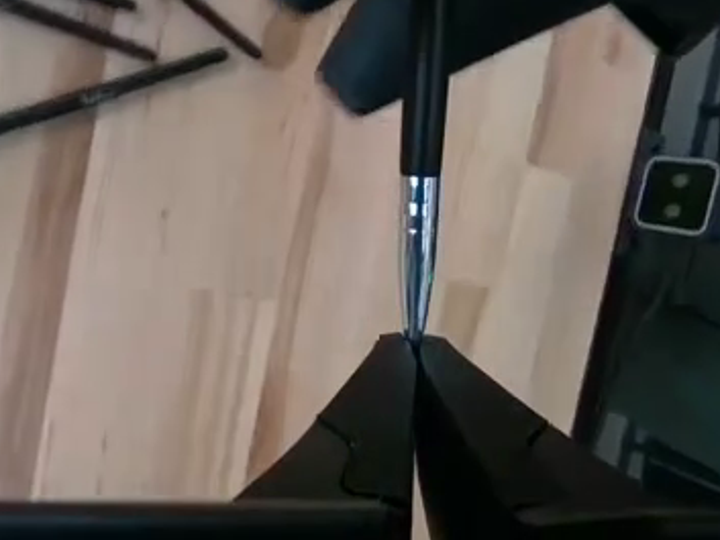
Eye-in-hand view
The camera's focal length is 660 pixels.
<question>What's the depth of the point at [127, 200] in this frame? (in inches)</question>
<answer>Looks like 9.6 in.</answer>
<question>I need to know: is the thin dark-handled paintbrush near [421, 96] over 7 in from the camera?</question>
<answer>No.</answer>
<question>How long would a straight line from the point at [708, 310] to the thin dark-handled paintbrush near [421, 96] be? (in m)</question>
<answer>Looks like 0.501 m.</answer>
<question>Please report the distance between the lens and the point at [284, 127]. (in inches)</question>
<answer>Its depth is about 10.8 in.</answer>
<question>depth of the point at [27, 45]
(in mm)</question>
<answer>215 mm or so.</answer>
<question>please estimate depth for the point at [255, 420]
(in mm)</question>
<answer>The depth is 292 mm.</answer>
